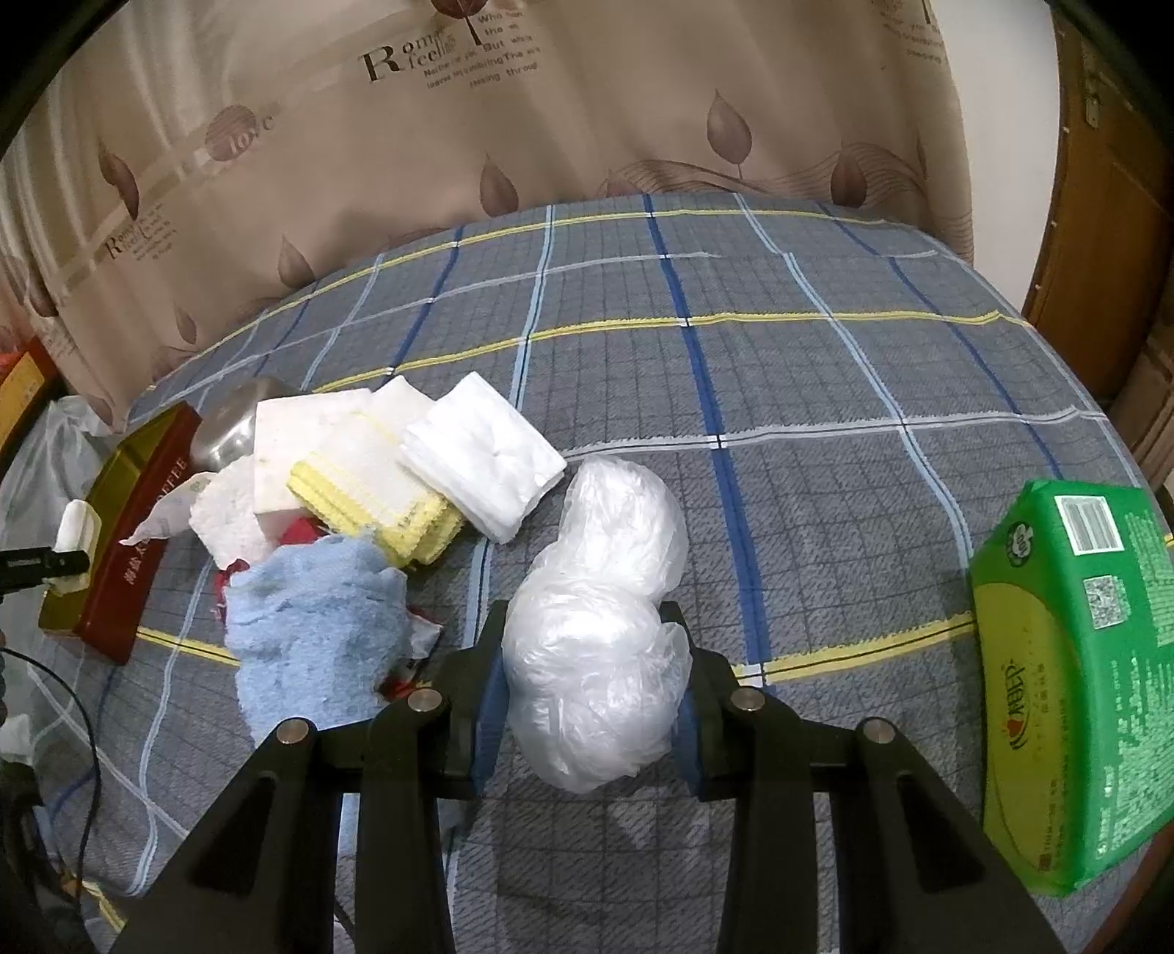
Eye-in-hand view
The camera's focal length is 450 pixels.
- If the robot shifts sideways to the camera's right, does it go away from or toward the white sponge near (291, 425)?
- away from
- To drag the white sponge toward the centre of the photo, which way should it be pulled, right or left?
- right
